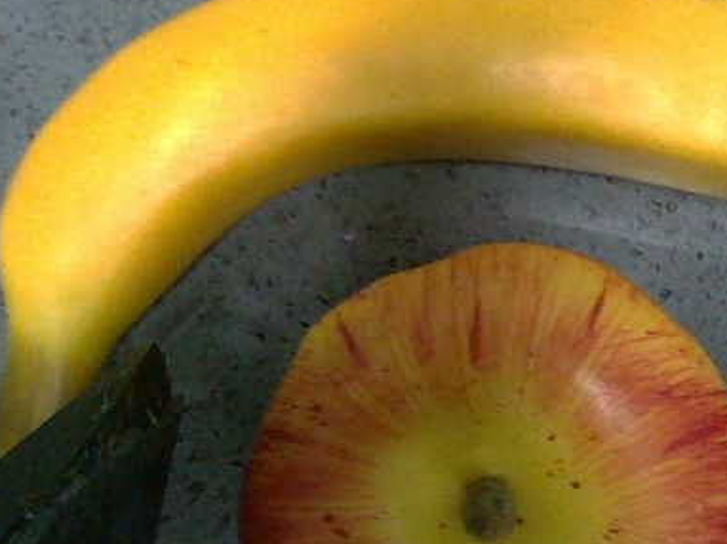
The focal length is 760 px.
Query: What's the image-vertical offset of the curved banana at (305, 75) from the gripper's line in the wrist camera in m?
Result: up 0.019
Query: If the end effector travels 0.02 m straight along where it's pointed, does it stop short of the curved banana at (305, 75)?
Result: Yep
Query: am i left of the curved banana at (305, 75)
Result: Nope
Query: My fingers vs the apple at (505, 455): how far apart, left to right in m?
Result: right 0.003
